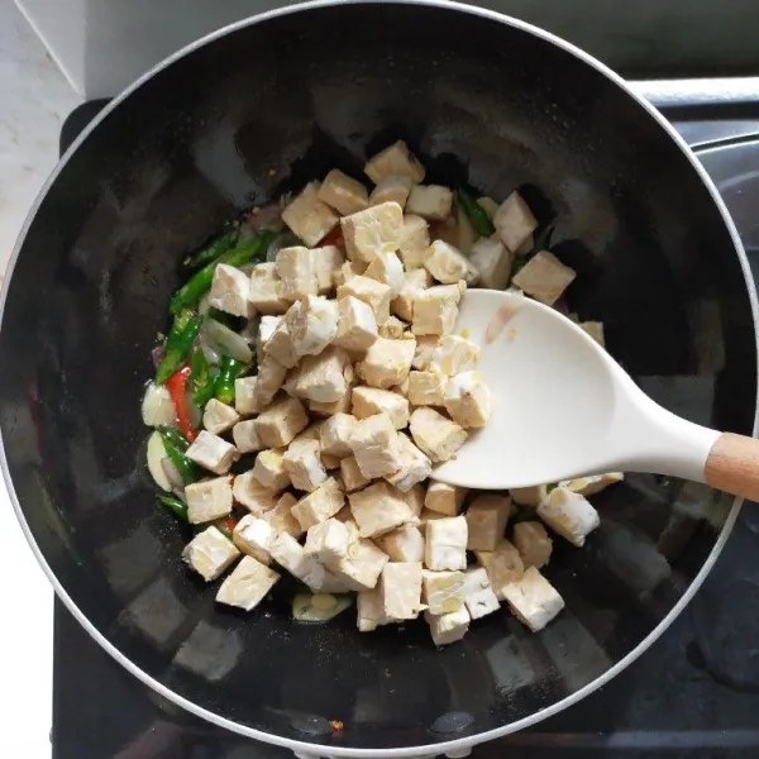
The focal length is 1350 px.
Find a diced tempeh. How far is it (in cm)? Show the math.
Pixel: (310, 215)
Edge pixels: (304, 187), (315, 244)
Apparent span = √((315 - 304)² + (244 - 187)²) = 58 px
Actual span ≈ 2.3 cm
Depth = focal length × actual span / apparent span = 1350 × 2.3 / 58 = 53.5 cm
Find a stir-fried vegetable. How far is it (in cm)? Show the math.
Pixel: (209, 268)
Edge pixels: (170, 306), (272, 232)
Apparent span = √((272 - 170)² + (306 - 232)²) = 126 px
Actual span ≈ 5.2 cm
Depth = focal length × actual span / apparent span = 1350 × 5.2 / 126 = 55.7 cm
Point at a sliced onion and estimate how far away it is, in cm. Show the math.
Pixel: (319, 606)
Edge pixels: (292, 610), (352, 602)
Apparent span = √((352 - 292)² + (610 - 602)²) = 61 px
Actual span ≈ 2.3 cm
Depth = focal length × actual span / apparent span = 1350 × 2.3 / 61 = 50.9 cm
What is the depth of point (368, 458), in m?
0.50
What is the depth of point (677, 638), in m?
0.53
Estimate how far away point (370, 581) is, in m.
0.51
